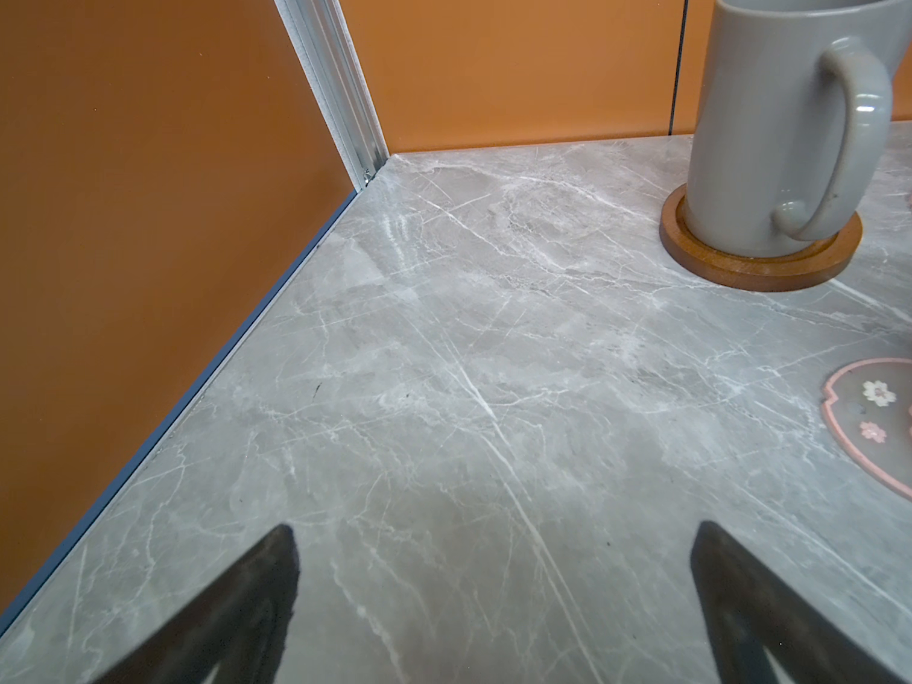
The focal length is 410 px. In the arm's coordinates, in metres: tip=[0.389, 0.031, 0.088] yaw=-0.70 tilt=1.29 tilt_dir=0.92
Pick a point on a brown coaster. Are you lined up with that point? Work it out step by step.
Brown coaster: at (801, 270)
Spot straight below the gripper: (523, 632)
Gap right in the image ≈ 0.163 m
Gap up in the image ≈ 0.143 m
Image right, in the arm's axes = (cos(yaw), sin(yaw)) = (cos(-0.70), sin(-0.70)) = (0.765, -0.644)
Image up, in the arm's axes = (-sin(yaw), cos(yaw)) = (0.644, 0.765)
Move = gap right * image right + gap up * image up = 0.163 * (0.765, -0.644) + 0.143 * (0.644, 0.765) = (0.217, 0.004) m
Target = tip + move = (0.389, 0.031) + (0.217, 0.004) = (0.606, 0.035) m
Distance to move = sqrt(0.217^2 + 0.004^2) = 0.217 m
Lined up (within 0.02 m)? 0.217 >= 0.02, so no
